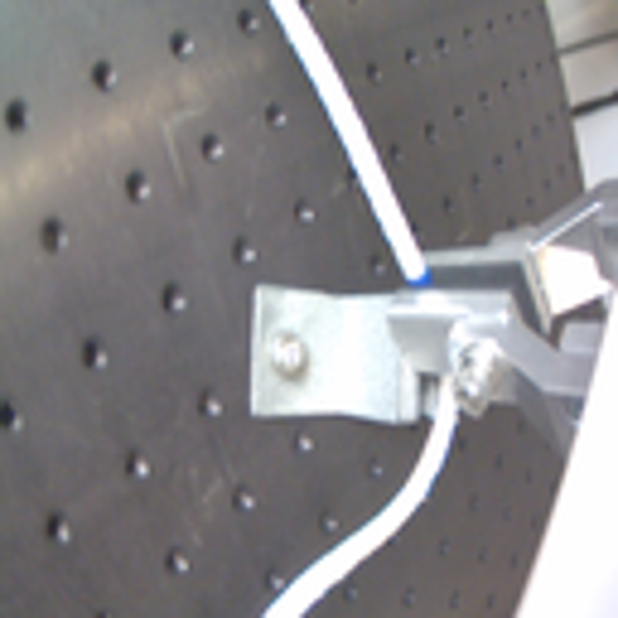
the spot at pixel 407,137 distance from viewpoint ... 19 cm
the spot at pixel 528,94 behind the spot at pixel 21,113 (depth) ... 14 cm
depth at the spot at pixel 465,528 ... 21 cm
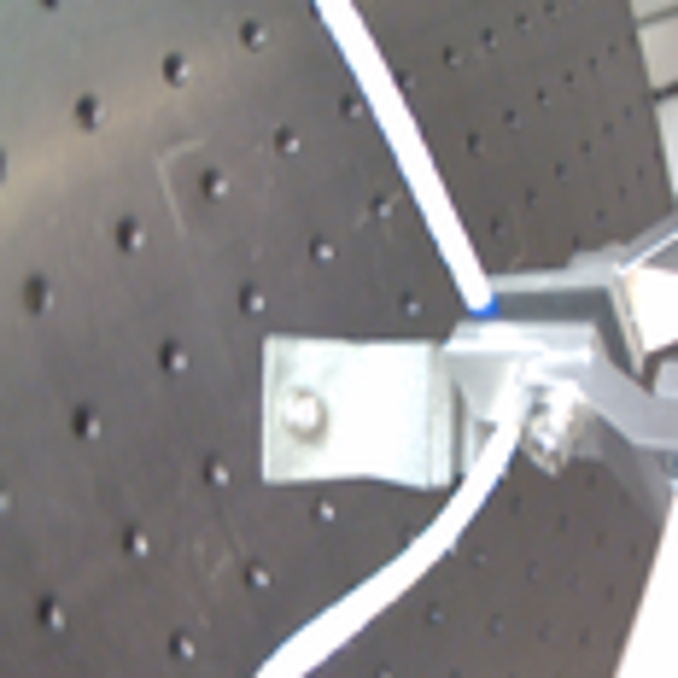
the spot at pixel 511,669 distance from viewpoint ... 22 cm
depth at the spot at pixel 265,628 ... 16 cm
